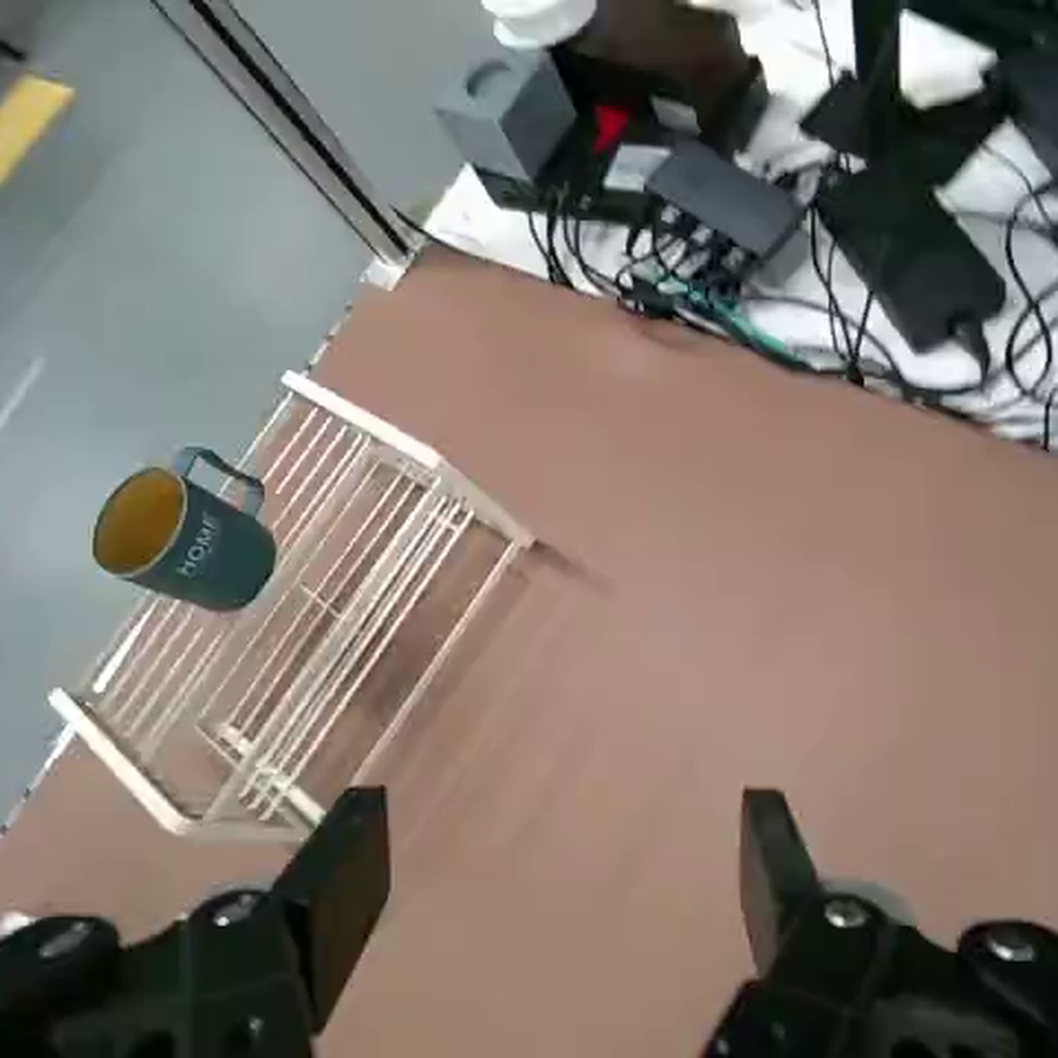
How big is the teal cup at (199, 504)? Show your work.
Physical span ~ 10.8 cm
Opposite edges: (166, 596), (217, 455)
Span in pixels = sqrt((217 - 166)**2 + (596 - 455)**2) = 150 px
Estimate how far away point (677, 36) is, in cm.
79.2
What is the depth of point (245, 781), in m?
0.614
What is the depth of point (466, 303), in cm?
90.6
